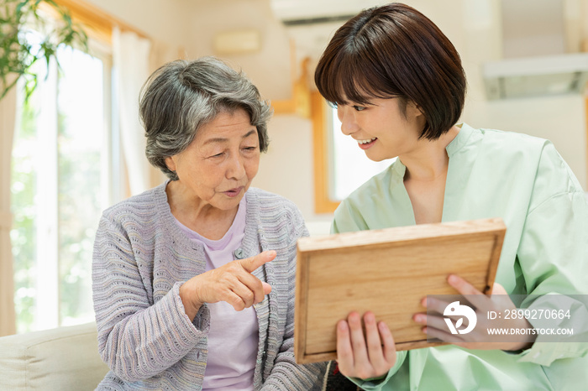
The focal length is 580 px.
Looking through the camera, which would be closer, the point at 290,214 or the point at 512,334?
the point at 512,334

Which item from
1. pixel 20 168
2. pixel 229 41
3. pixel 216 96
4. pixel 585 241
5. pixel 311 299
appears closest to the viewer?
pixel 311 299

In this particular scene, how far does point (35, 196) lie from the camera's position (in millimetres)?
3461

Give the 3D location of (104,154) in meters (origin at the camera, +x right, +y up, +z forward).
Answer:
(-1.36, 0.29, 4.18)

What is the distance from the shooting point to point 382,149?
1186mm

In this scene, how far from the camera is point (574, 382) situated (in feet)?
3.50

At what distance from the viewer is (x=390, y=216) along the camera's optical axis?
1278 mm

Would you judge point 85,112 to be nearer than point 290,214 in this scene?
No

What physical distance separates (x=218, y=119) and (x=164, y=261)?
1.13 feet

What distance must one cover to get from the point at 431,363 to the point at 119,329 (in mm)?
639

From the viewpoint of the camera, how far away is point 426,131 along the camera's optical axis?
46.9 inches

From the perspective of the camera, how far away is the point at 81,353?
1.42 metres

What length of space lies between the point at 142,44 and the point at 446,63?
3.55m

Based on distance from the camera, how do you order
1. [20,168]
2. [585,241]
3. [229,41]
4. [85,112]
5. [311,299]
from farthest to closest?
[229,41] → [85,112] → [20,168] → [585,241] → [311,299]

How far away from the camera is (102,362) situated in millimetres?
1463

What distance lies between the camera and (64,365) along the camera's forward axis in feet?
4.49

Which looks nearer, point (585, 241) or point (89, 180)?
point (585, 241)

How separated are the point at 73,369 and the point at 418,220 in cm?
89

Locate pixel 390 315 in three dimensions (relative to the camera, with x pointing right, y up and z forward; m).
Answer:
(0.15, -0.19, 0.91)

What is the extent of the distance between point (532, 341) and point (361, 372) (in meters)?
0.29

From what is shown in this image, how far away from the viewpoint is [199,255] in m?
1.34

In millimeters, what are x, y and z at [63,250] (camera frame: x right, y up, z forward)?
(-1455, -347, 3658)

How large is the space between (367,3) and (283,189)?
1.67 meters
